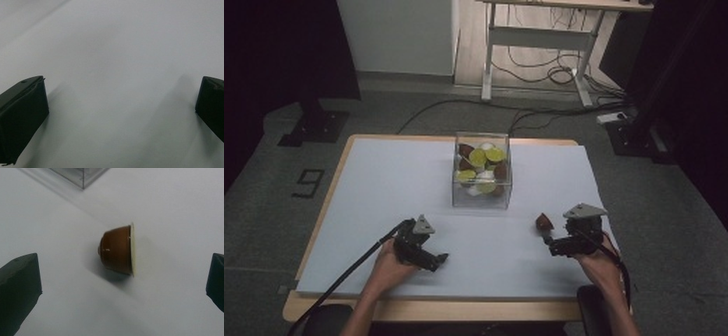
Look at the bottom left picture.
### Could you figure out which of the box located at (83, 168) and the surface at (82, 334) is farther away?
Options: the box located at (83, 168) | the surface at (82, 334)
the box located at (83, 168)

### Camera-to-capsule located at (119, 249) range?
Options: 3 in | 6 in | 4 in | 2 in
6 in

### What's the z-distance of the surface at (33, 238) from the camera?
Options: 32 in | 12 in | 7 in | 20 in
7 in

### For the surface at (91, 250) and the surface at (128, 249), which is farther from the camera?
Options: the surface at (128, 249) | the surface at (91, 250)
the surface at (91, 250)

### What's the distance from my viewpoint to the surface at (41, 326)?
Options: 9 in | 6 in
6 in

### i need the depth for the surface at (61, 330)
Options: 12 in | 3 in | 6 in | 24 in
6 in

